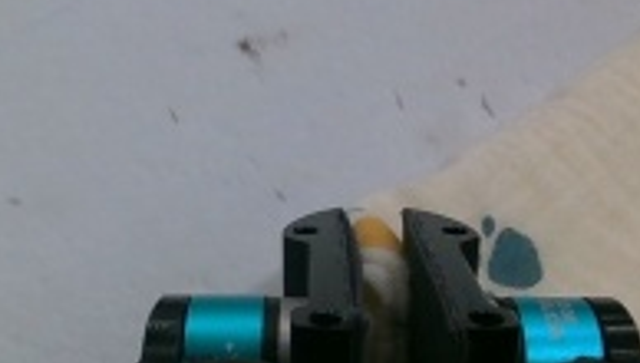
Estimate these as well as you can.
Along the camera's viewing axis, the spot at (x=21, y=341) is 0.130 metres out.
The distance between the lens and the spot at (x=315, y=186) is 0.155 metres.
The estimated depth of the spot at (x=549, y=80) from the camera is 0.178 metres.
